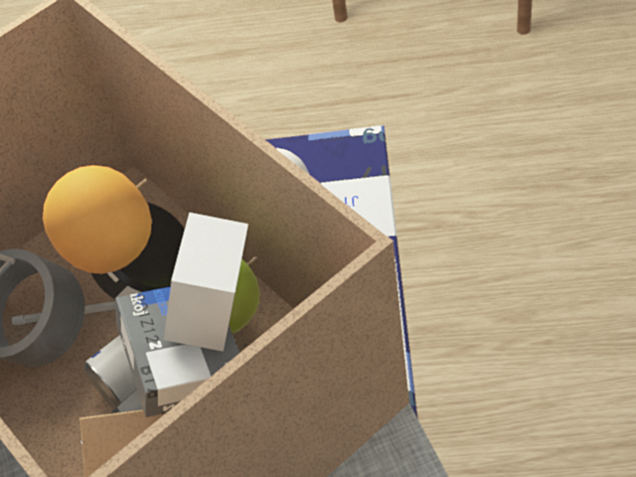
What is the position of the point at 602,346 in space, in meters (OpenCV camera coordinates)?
(0.456, 0.173, 1.709)

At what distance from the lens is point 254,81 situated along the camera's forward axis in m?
2.16

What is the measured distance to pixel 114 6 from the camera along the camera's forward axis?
2.35m

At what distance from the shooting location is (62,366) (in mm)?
906

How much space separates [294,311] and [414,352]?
43.81 inches

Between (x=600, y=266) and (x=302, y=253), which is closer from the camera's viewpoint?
(x=302, y=253)

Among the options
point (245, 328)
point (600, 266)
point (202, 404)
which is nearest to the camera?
point (202, 404)

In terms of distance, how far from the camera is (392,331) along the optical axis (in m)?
0.75

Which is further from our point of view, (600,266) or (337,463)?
(600,266)

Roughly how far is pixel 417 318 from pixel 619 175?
1.525 feet

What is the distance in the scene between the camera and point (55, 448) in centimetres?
86.0

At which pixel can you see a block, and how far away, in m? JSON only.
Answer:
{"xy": [205, 281], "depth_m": 0.680}

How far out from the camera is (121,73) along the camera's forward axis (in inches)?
34.57

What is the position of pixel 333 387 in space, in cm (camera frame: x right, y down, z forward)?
(1.1, 10.3, 73.7)

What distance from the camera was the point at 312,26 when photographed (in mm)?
2237

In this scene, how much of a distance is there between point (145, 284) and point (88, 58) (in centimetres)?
21.8

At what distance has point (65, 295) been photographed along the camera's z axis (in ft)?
2.88

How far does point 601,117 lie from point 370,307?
1406 mm
